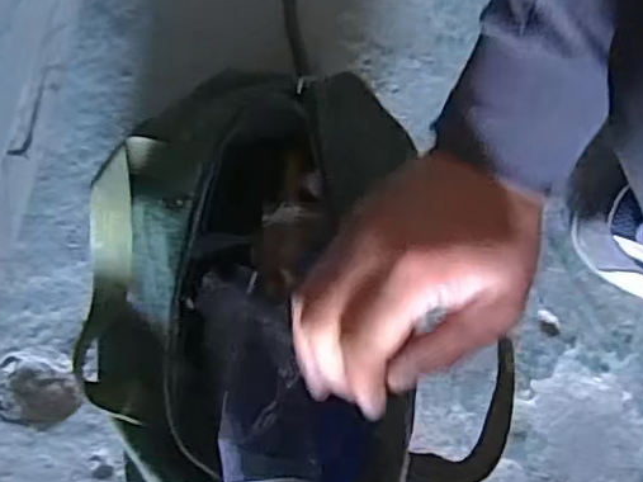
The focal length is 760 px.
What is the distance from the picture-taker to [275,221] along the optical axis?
546mm

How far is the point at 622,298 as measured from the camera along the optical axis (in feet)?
1.864

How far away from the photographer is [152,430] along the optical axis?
433 mm

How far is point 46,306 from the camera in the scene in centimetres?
55.0

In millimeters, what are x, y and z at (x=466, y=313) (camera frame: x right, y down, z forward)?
(65, 33, 346)

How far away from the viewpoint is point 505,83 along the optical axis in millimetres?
343

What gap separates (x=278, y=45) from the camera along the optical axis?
23.39 inches

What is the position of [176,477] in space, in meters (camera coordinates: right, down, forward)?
(-0.080, 0.130, 0.413)

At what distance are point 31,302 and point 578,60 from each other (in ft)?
1.347

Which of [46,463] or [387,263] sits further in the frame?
[46,463]

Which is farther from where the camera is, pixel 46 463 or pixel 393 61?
pixel 393 61

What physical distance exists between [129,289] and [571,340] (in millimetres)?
319

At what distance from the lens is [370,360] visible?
1.106ft

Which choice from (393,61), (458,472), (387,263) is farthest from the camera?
(393,61)

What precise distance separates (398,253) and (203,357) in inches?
6.61

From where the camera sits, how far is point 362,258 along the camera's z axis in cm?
34.1

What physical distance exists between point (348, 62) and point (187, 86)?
12.8cm

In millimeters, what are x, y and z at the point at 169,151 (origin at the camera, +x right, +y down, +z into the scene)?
(-94, -55, 467)

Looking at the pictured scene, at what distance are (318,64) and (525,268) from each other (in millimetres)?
312

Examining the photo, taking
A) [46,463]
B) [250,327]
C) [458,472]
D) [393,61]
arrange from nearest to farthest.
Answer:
[458,472] → [250,327] → [46,463] → [393,61]

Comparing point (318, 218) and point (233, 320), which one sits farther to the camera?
point (318, 218)

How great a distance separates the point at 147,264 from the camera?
46.1 centimetres

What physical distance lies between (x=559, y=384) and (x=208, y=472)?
0.275 meters
